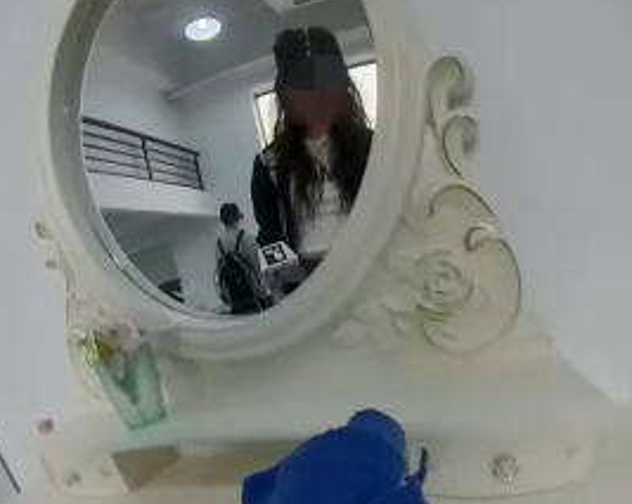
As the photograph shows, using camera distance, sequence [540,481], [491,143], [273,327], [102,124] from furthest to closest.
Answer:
[102,124], [273,327], [491,143], [540,481]

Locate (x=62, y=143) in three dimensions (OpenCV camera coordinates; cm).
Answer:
(-37.6, -18.8, 51.0)

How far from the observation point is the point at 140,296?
19.14 inches

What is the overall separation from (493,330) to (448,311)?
53 mm

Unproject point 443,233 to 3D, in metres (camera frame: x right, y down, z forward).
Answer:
(0.131, -0.024, 0.370)

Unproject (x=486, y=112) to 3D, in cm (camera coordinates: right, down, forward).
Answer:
(16.6, -14.8, 35.4)

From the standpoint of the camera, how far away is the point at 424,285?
1.224ft

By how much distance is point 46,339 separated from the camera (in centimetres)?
61.7

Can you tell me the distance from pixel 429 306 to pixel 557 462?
20.1 centimetres

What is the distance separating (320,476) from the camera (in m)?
0.097

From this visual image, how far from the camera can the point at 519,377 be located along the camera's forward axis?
31.1 cm

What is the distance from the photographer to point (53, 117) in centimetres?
50.1

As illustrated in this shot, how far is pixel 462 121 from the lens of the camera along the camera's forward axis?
14.11 inches

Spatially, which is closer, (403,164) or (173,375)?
(403,164)

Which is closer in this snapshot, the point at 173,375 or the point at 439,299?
the point at 439,299

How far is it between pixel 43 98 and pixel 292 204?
43.0cm

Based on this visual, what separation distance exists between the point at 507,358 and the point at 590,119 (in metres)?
0.269

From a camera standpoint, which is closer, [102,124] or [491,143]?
[491,143]

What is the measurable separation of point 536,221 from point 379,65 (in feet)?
0.728

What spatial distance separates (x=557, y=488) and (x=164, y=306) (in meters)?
0.524

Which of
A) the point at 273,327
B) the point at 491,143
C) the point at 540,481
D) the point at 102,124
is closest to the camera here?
the point at 540,481

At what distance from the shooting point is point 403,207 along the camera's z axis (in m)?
0.378

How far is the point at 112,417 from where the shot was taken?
1.513 ft
